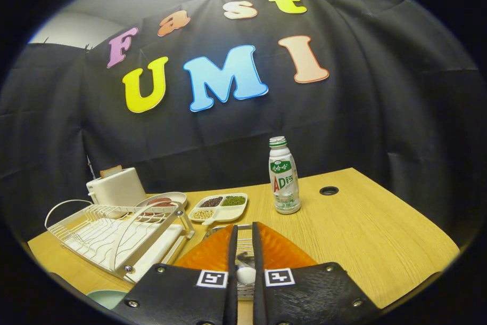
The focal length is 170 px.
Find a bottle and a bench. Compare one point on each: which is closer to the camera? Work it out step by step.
Bottle: at (284, 176), depth ≈ 35.6 cm
Bench: at (370, 222), depth ≈ 24.5 cm
Compare the depths: 24.5 < 35.6
Closer to the camera: bench
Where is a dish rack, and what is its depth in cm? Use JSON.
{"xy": [115, 232], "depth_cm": 33.1}
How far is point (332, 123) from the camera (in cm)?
65.3
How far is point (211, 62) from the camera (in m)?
0.658
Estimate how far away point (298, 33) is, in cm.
59.9
